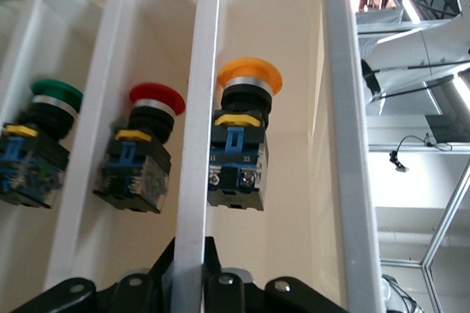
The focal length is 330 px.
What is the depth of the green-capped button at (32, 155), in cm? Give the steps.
Actual size ≈ 7.8 cm
Opposite edges: (17, 205), (55, 80)
Size in the image = √((55 − 17)² + (205 − 80)²) = 131 px
Distance = focal length × actual size / size in the image = 330 × 7.8 / 131 = 19.6 cm
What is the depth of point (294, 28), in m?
0.233
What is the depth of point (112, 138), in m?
0.193
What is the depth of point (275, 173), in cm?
36.5
